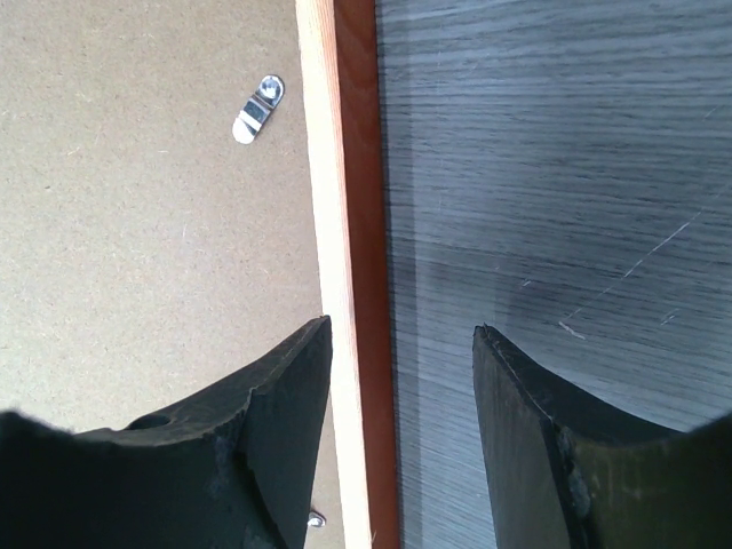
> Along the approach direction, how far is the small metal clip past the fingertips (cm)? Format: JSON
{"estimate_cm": 7.6}
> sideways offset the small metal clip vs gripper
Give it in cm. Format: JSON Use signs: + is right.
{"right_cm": -5.0}
